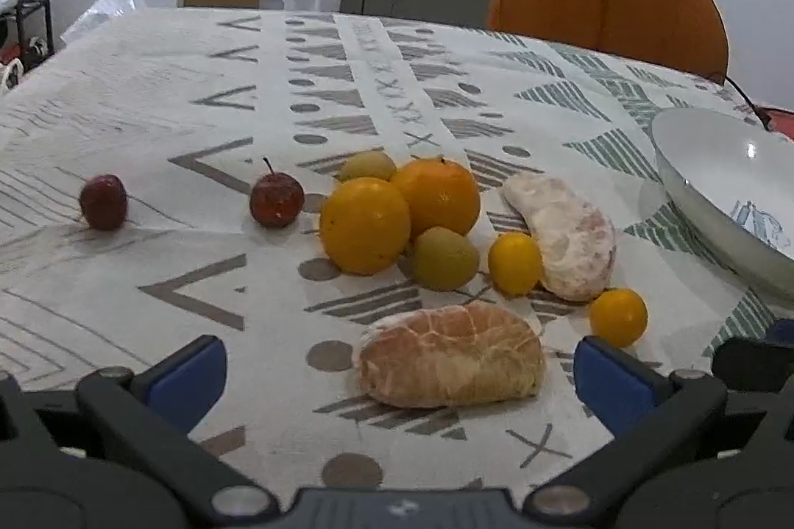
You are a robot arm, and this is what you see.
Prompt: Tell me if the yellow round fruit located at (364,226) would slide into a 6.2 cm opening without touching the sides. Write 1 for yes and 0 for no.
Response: 1

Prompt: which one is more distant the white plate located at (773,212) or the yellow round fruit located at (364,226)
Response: It would be the white plate.

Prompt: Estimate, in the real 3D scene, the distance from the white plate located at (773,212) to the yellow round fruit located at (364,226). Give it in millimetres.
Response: The distance is about 306 mm.

